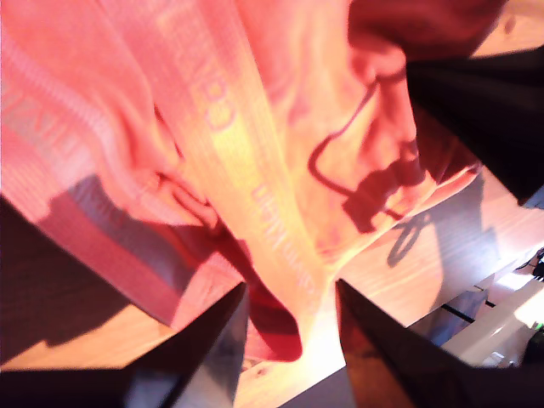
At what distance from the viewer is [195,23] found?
0.13 meters

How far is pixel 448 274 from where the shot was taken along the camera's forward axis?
334 millimetres

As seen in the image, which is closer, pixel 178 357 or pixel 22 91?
pixel 178 357

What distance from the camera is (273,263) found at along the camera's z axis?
18.3 centimetres

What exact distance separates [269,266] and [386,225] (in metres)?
0.09

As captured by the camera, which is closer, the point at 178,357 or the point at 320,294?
the point at 178,357

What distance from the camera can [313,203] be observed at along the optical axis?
20.2 centimetres

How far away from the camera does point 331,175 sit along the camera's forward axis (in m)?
0.20

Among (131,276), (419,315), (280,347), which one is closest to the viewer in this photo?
(131,276)

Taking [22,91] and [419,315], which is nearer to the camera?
[22,91]

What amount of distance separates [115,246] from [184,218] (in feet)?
0.09

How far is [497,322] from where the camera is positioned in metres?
0.43

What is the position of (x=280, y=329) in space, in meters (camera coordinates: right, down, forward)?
(-0.001, 0.062, 0.202)

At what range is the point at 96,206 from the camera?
0.13 meters

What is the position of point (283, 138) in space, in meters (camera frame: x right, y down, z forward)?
(0.001, -0.034, 0.176)

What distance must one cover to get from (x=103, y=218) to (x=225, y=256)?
0.06 meters

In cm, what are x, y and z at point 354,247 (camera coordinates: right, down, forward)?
(4.2, 2.1, 22.5)

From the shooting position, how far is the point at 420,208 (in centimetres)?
24.8

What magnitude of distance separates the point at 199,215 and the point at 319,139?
0.232 ft

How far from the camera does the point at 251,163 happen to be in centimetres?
16.0

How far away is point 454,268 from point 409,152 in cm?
16.8

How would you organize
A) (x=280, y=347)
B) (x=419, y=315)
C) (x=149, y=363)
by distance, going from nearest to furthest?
1. (x=149, y=363)
2. (x=280, y=347)
3. (x=419, y=315)
